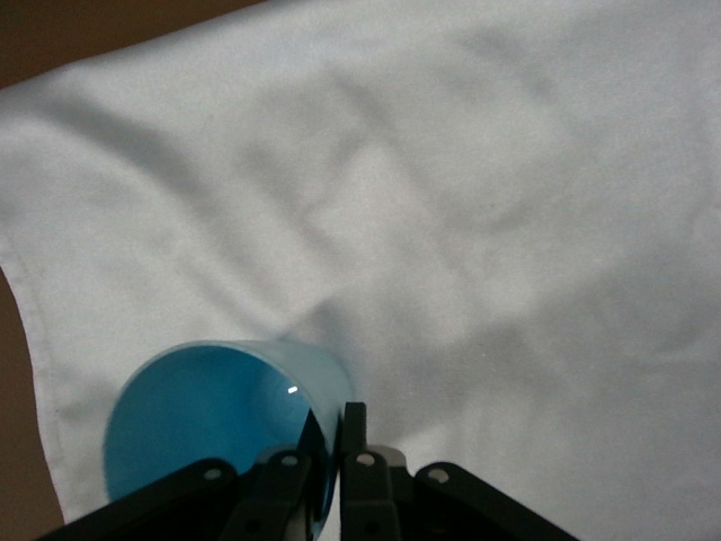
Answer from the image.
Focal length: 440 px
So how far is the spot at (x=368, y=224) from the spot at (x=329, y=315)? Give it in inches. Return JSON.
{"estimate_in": 2}
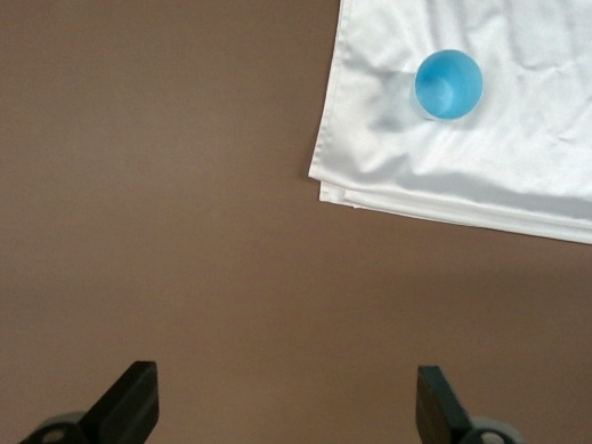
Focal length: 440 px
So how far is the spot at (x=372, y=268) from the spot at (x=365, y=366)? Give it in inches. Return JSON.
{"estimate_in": 5}
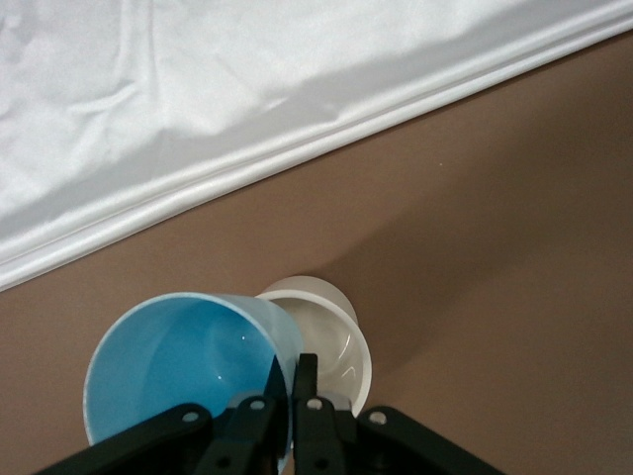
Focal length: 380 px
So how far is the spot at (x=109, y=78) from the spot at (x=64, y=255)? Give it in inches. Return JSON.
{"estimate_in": 6}
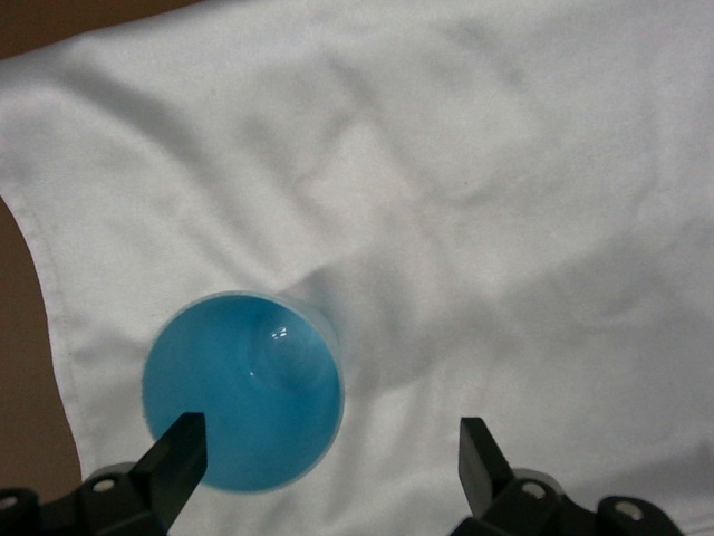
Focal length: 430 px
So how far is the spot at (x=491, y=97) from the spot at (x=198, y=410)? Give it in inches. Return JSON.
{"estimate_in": 9}
